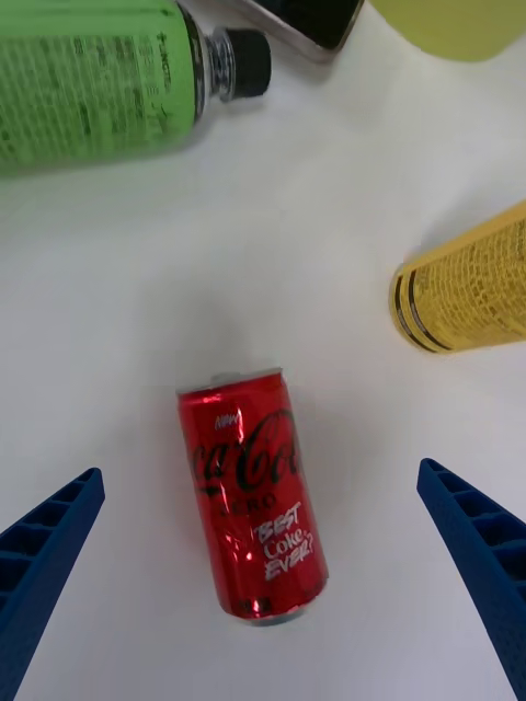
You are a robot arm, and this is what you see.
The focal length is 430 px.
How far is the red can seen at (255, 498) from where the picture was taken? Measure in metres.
The red can seen at (255, 498) sits about 0.177 m away.

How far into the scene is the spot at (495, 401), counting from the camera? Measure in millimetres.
282 mm or so.

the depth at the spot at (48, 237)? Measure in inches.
Around 8.4 in.

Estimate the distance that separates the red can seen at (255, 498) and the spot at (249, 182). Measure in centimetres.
~17.5 cm

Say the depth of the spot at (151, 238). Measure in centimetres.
The spot at (151, 238) sits about 22.9 cm away.

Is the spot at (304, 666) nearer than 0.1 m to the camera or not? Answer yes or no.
No.

